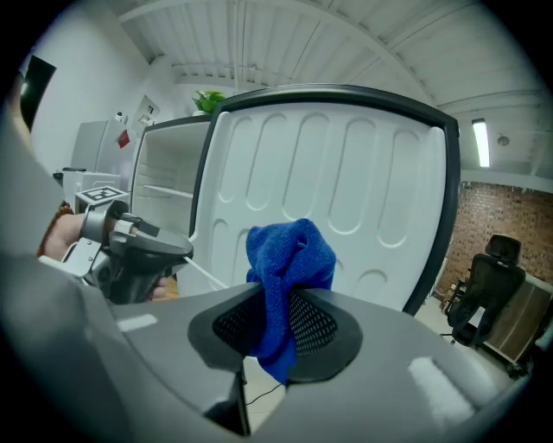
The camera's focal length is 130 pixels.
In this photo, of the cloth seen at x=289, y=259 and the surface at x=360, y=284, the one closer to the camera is the cloth seen at x=289, y=259.
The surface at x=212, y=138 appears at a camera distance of 19 cm.
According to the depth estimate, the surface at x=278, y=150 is 17 cm from the camera.
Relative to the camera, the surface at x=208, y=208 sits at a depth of 21 cm.
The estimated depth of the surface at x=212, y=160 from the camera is 19 cm.
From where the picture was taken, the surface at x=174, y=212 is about 54 cm away.
